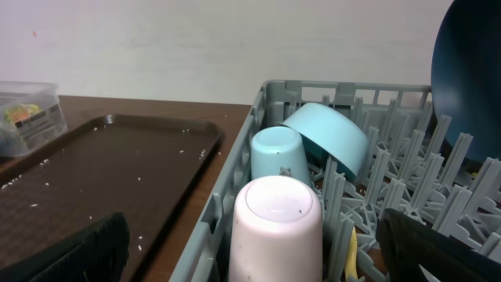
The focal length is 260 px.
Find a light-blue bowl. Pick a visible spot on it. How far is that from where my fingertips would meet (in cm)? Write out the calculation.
Where the fingertips would meet: at (247, 233), depth: about 9.5 cm
Light-blue bowl: at (322, 124), depth: about 29.2 cm
Ahead = object depth - fingertip depth = 29.2 - 9.5 = 19.7 cm
Right of the fingertips: about 8.6 cm
Down from the fingertips: about -5.2 cm
Straight-line distance = sqrt(ahead^2 + right^2 + down^2) = sqrt(19.7^2 + 8.6^2 + (-5.2)^2) = 22.1 cm
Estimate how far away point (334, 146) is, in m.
0.281
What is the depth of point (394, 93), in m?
0.469
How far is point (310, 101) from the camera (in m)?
0.479
